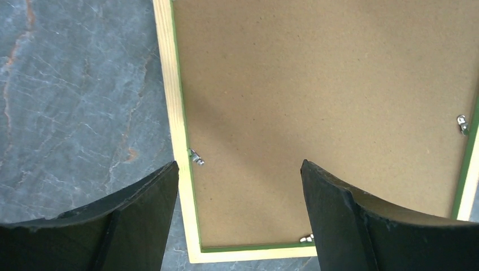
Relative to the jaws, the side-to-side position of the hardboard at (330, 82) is 0.091 m right.
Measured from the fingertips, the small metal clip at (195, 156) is 0.129 m away.
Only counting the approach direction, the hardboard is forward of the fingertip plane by 0.121 m.
